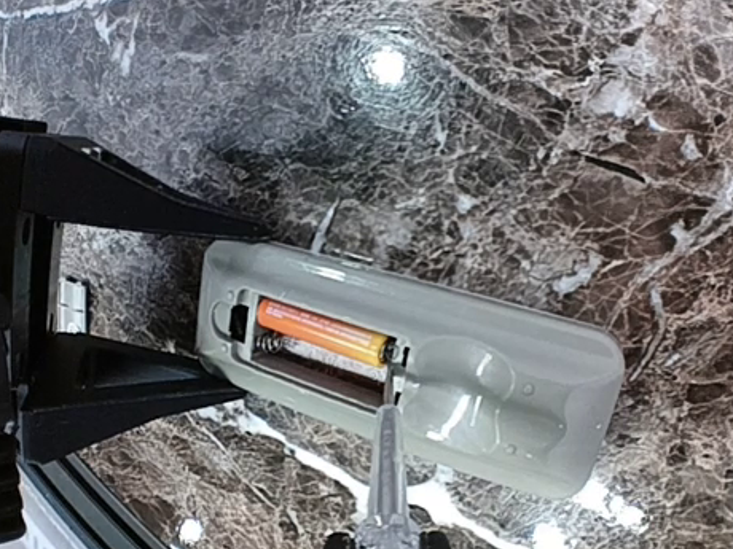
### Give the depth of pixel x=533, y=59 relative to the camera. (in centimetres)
14.1 cm

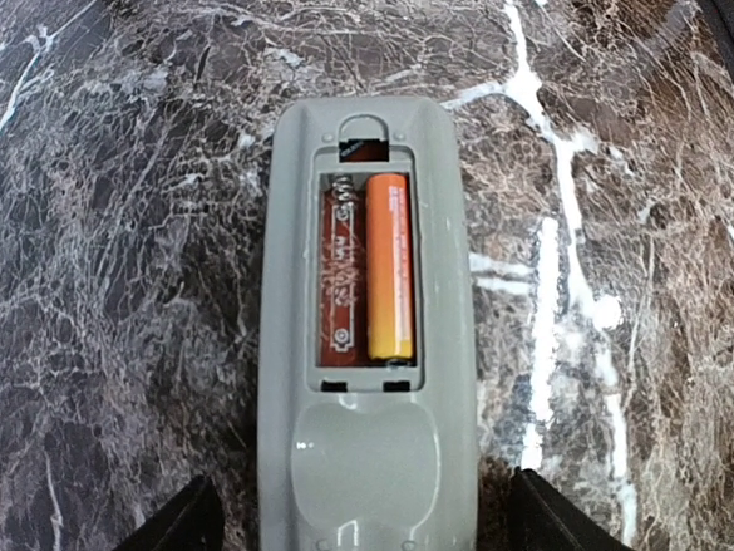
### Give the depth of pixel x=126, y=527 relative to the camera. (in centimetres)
9.5 cm

